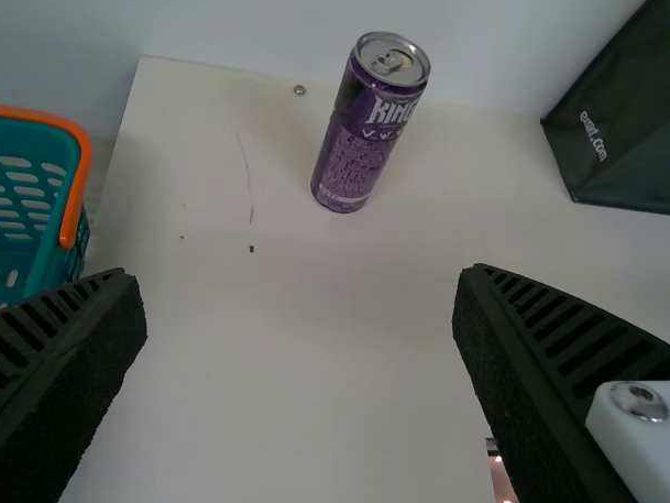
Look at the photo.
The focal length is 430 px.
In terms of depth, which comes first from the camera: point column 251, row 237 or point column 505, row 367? point column 505, row 367
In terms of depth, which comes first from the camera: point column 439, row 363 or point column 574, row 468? point column 574, row 468
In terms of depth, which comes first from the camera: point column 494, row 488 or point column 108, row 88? point column 494, row 488
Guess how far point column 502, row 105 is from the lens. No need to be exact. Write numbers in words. fifty-two centimetres
